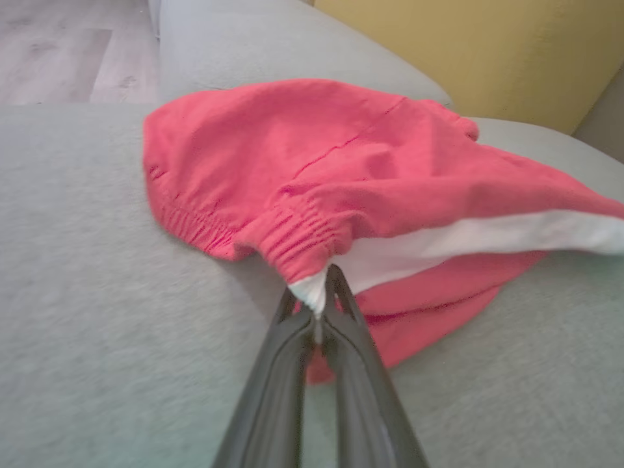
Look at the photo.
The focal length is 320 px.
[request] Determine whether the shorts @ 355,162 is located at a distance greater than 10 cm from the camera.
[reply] Yep.
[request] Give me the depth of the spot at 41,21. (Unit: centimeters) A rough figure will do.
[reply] The spot at 41,21 sits about 173 cm away.
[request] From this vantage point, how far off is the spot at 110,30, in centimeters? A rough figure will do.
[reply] The depth is 178 cm.
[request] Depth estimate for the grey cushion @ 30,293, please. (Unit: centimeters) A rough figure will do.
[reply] The camera is 13 cm from the grey cushion @ 30,293.
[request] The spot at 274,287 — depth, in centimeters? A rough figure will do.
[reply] I'd estimate 15 cm.
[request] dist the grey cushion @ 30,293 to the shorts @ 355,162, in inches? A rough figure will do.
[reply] roughly 6 in
